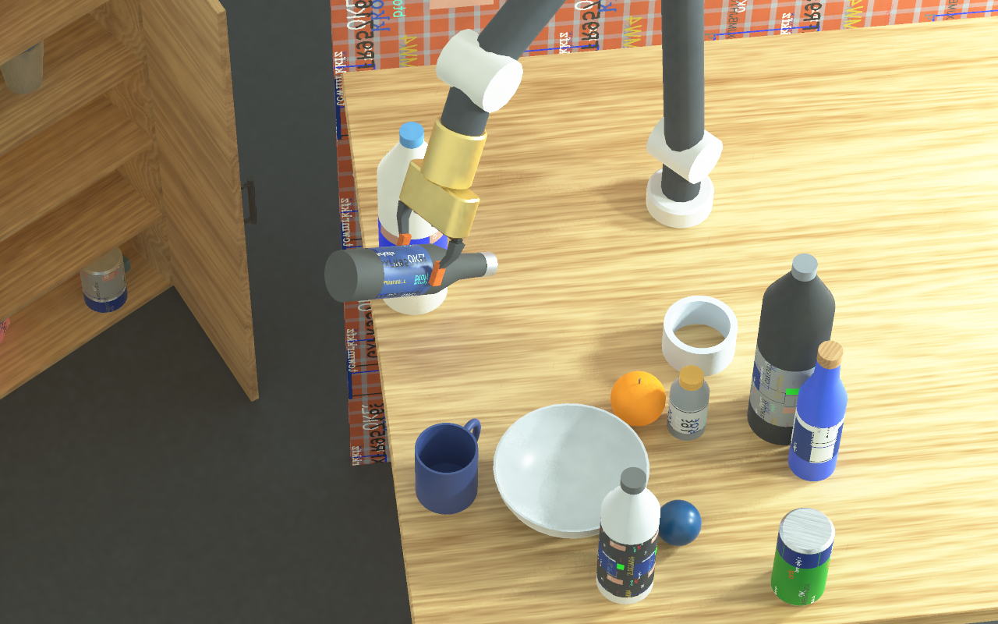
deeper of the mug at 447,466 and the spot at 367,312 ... The spot at 367,312.
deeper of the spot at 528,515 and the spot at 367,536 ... The spot at 367,536.
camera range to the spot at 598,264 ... 3.92 m.
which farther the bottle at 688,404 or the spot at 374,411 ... The spot at 374,411.
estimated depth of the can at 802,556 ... 3.51 m.
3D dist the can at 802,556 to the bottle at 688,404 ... 0.28 m.
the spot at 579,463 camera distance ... 3.72 m.
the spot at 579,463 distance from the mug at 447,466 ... 0.17 m.
